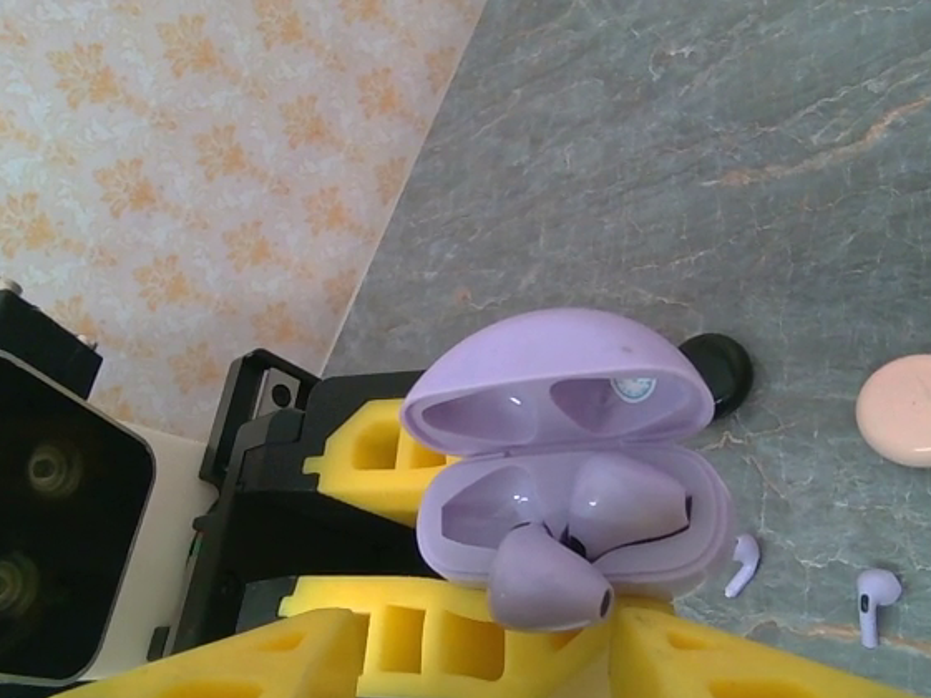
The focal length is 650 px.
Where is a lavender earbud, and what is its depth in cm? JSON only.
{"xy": [546, 589], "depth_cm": 8.8}
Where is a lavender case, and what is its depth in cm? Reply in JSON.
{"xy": [546, 390], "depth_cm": 9.3}
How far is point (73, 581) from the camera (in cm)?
12.7
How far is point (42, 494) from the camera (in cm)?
12.5
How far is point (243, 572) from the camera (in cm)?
14.1
